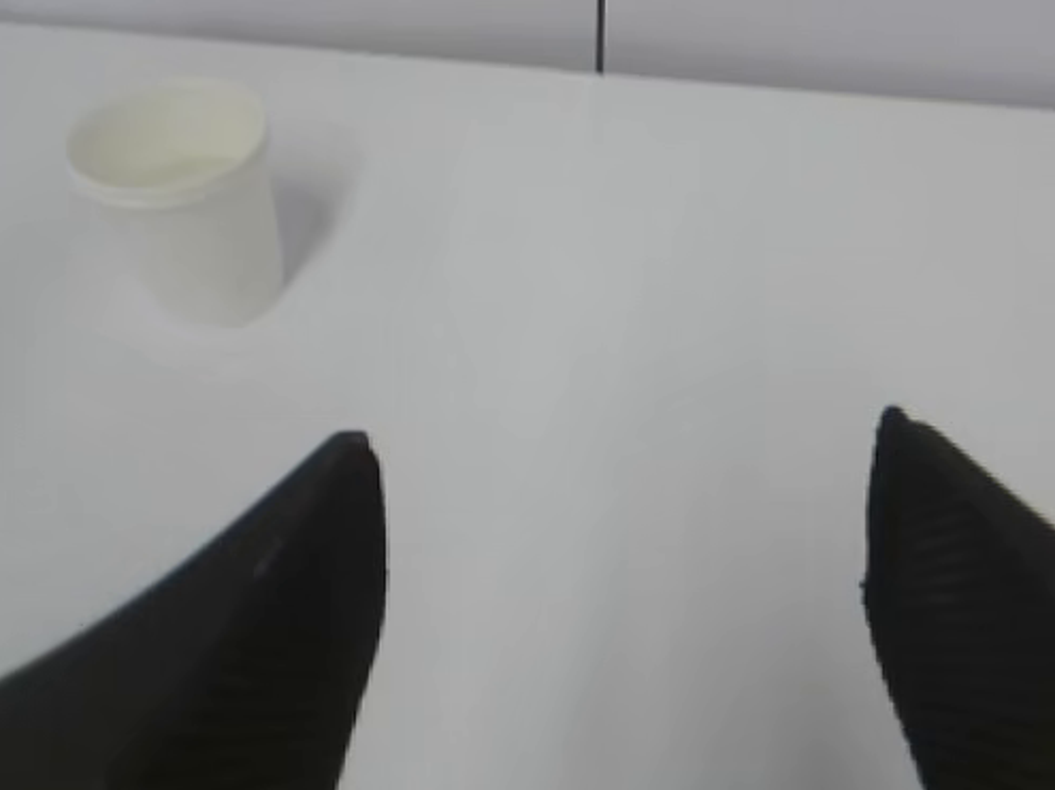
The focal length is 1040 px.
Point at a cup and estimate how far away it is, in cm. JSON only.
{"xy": [167, 158], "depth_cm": 44.4}
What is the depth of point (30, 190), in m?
0.503
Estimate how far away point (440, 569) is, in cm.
37.0
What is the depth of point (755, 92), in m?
0.583
